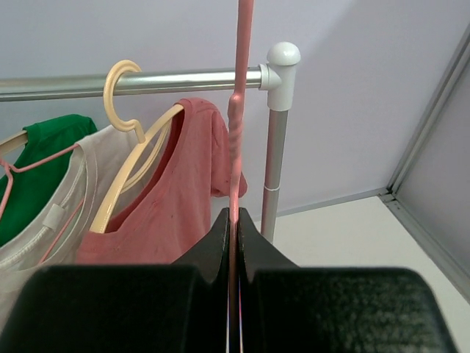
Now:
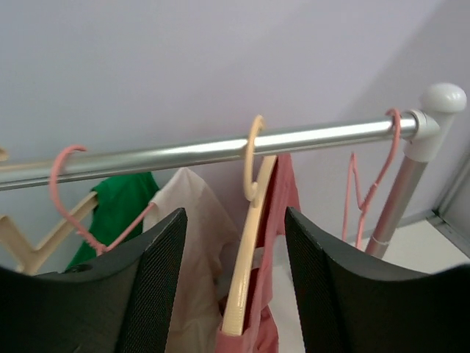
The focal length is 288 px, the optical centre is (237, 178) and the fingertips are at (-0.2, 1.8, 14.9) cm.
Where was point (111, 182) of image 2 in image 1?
[44, 125]
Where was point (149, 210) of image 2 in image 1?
[73, 150]
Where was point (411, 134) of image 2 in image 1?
[258, 83]
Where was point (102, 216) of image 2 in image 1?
[32, 153]
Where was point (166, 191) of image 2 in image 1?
[95, 137]
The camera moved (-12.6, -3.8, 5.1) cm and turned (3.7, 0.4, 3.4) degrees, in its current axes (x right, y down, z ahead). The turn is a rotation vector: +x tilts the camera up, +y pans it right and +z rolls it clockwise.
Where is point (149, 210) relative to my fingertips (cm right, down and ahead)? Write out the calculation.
In image 1: (73, 150)
Lens distortion: small
Corrected for the turn = (73, 150) rotated by (-3.7, -0.4, -3.4) degrees = (70, 178)
Shift in x = 70 - 149 = -79 px
Pixels from centre = 70 - 237 = -167 px
Depth = (focal length · move right - pixels from centre · move ahead) / shift = (288 · (-12.6) - (-167) · 5.1) / (-79) = (-3628.8 - (-851.7)) / (-79) = -2777.1 / (-79) = 35.2 cm
Right of the camera = (x - centre x) · depth / focal length = (149 - 237) · 35.2 / 288 = -10.8 cm
Down from the camera = (y - centre y) · depth / focal length = (210 - 178) · 35.2 / 288 = 3.9 cm
From the fingertips = (right, down, depth) - fingertips = (-10.8, 3.9, 35.2) - (-0.2, 1.8, 14.9) = (-10.6, 2.1, 20.3) cm
Would the fingertips close on that exact spot? no
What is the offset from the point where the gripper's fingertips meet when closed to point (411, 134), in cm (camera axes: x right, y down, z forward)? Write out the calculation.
In image 1: (258, 83)
Lens distortion: small
Corrected for the turn = (258, 83) rotated by (-3.7, -0.4, -3.4) degrees = (251, 102)
Shift in x = 251 - 411 = -160 px
Pixels from centre = 251 - 237 = 14 px
Depth = (focal length · move right - pixels from centre · move ahead) / shift = (288 · (-12.6) - 14 · 5.1) / (-160) = (-3628.8 - 71.4) / (-160) = -3700.2 / (-160) = 23.1 cm
Right of the camera ≈ 14.1 cm
Down from the camera ≈ -3.6 cm
From the fingertips = (right, down, depth) - fingertips = (14.1, -3.6, 23.1) - (-0.2, 1.8, 14.9) = (14.3, -5.4, 8.2) cm
Would the fingertips close on that exact spot? no
